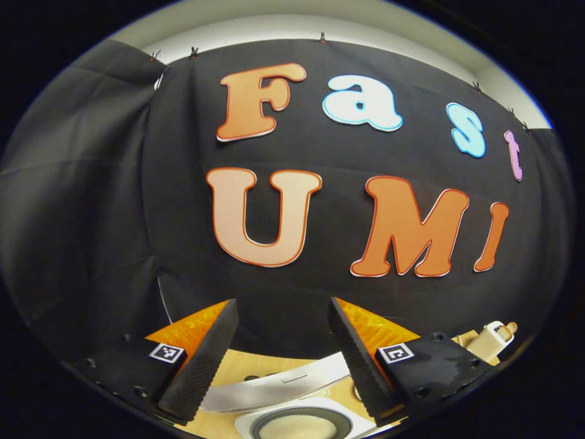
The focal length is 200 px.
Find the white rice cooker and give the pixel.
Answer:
[289,390]

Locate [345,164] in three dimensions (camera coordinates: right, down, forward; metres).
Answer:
(0.136, -0.158, 0.470)

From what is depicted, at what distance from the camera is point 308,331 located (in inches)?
22.54

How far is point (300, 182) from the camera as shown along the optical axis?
48.8cm

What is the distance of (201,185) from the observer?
54.4 centimetres

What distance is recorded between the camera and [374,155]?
456 millimetres

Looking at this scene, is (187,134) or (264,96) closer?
(264,96)

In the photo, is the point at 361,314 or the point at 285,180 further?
the point at 285,180

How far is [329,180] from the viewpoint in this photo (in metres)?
0.480

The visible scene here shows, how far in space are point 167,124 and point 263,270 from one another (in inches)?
25.86

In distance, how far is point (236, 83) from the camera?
0.461m

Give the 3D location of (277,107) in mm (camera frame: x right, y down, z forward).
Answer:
(-38, -360, 467)

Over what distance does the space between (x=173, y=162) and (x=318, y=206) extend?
0.491 metres

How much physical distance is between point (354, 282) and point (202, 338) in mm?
507

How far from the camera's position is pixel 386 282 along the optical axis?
19.74 inches

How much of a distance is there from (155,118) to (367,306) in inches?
41.07

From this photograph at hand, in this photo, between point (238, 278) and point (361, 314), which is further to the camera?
point (238, 278)

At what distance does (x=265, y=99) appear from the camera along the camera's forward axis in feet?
1.533

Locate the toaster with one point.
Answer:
(493,338)
